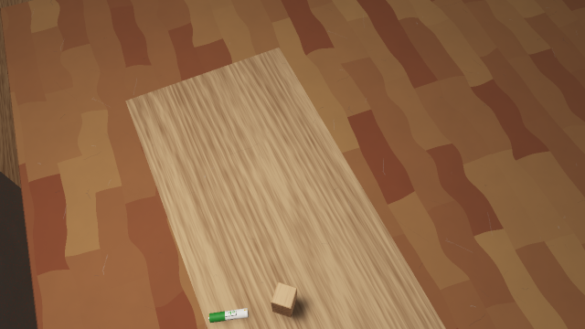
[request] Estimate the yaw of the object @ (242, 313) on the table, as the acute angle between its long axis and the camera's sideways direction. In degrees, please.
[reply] 8°
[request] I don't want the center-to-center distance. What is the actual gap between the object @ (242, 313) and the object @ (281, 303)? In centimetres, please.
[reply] 2.8 centimeters
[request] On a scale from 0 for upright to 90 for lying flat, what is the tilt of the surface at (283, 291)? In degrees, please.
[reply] 90°
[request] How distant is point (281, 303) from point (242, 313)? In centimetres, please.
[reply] 6.3 centimeters
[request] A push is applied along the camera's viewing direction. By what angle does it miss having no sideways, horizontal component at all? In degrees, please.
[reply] 28°
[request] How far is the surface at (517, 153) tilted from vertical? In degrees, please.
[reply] 90°
